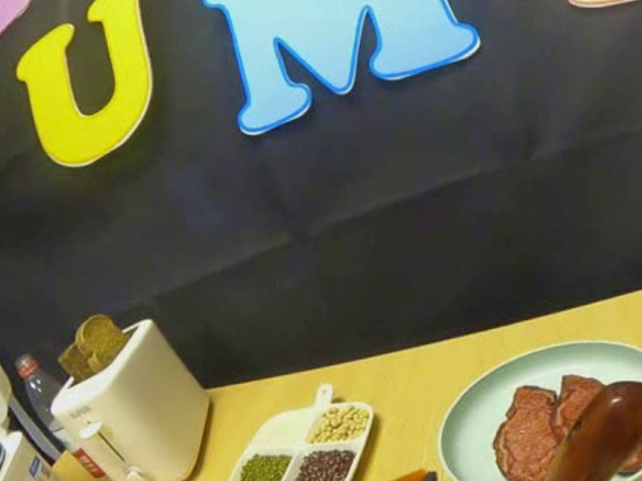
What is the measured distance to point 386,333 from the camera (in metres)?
0.68

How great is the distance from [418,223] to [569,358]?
302mm

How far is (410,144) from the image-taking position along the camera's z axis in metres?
0.60

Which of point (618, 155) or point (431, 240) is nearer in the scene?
point (618, 155)

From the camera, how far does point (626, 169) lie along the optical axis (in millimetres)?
499

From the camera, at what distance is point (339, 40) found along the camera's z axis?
2.001 feet

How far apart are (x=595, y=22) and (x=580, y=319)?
41.6cm

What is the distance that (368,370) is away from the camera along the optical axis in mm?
560

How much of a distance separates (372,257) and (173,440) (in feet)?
1.22

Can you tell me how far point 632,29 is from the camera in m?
0.46

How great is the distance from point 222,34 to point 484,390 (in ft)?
2.06

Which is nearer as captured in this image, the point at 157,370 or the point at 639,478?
the point at 639,478

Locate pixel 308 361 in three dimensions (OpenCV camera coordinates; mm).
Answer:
(-27, 203, 729)

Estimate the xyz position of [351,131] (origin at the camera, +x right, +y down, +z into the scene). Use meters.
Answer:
(0.032, -0.159, 0.627)

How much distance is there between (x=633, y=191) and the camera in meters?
0.50

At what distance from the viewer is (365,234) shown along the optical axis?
65.0 cm
